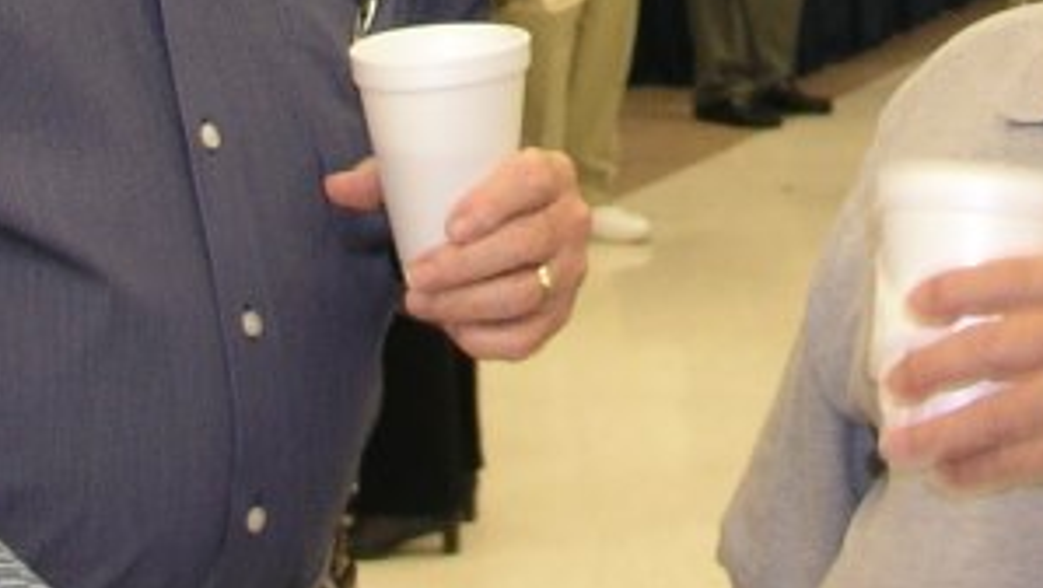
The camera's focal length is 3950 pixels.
The camera depth at the second styrofoam cup seen at (946,243) is 1.86 m.
